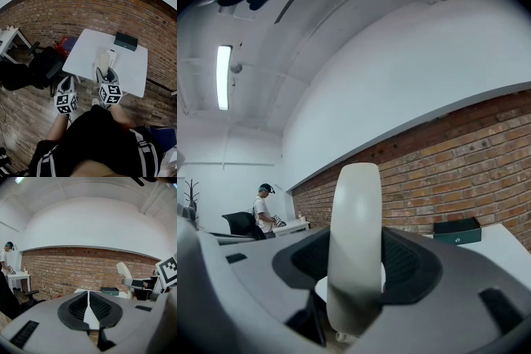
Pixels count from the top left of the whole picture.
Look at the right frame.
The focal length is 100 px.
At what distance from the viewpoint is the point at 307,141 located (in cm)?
136.4

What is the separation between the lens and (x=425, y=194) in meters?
0.568

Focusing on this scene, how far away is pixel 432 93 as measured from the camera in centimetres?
39.0

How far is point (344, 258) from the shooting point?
0.078 meters

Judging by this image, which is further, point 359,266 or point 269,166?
point 269,166

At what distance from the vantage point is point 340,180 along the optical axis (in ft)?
0.366

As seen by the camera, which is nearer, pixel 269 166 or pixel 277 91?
pixel 277 91

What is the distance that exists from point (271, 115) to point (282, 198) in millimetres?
2073

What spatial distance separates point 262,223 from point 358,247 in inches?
83.99

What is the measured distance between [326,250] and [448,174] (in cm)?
69.8

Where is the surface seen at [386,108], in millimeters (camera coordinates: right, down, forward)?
(209, -437, 583)

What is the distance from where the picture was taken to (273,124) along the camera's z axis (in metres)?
2.264

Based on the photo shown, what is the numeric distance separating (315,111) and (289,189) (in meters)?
1.607

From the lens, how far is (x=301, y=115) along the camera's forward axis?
1.597m

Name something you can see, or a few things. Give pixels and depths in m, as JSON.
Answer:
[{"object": "telephone handset", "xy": [354, 234], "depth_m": 0.083}]

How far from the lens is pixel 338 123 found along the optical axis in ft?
2.966

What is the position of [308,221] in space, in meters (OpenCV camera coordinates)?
(-0.812, 0.799, 1.707)
